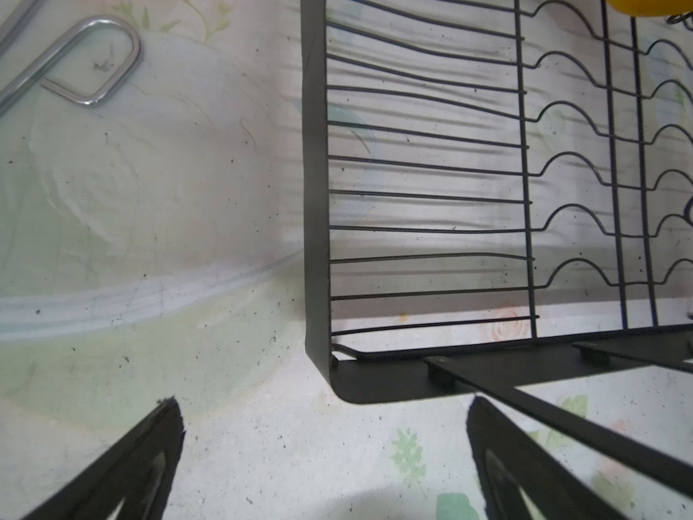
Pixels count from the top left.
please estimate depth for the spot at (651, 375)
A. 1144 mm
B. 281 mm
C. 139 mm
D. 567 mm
B.
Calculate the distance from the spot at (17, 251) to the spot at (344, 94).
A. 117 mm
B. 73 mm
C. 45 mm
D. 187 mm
D.
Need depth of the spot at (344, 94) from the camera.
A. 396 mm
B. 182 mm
B.
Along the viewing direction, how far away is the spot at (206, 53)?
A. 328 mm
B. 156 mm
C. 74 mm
B.
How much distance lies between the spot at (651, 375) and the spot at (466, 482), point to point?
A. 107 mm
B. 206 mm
B.
